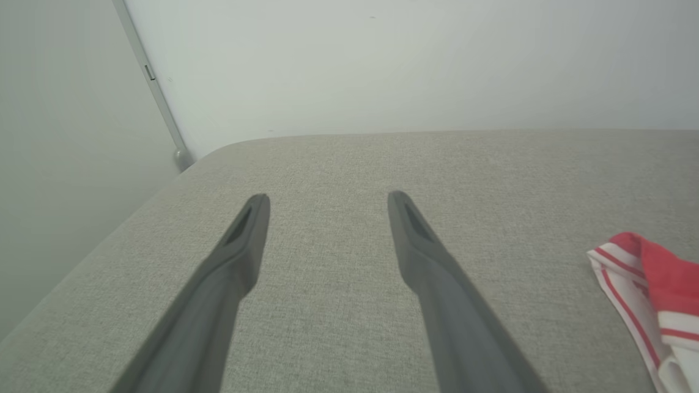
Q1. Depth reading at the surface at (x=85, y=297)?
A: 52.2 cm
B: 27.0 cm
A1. B

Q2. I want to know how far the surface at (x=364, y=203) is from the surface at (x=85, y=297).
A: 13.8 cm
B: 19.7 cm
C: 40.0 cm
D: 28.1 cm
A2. D

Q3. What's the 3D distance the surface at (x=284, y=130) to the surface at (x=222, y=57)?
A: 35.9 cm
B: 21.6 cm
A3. B

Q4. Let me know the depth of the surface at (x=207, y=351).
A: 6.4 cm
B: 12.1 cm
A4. A

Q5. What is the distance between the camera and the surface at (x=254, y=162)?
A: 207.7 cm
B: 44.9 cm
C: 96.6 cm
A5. B

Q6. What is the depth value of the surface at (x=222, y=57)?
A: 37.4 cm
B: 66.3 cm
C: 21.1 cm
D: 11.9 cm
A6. B

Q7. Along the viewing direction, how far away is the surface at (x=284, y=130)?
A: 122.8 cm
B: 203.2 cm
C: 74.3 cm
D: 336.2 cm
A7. C

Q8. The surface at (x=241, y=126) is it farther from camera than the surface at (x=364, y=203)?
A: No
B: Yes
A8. B

